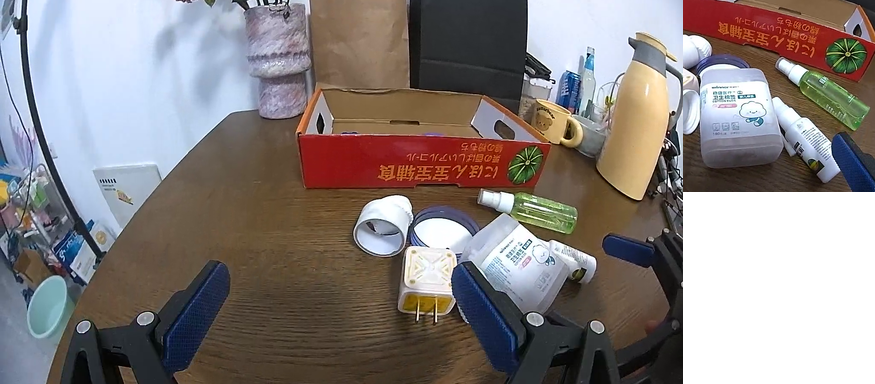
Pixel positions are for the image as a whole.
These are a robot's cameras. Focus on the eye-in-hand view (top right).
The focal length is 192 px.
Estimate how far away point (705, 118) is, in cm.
14.0
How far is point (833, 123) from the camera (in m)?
0.197
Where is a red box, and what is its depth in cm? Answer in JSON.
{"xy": [774, 40], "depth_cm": 27.5}
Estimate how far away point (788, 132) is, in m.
0.164
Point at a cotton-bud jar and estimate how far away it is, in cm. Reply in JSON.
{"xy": [738, 118], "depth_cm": 14.1}
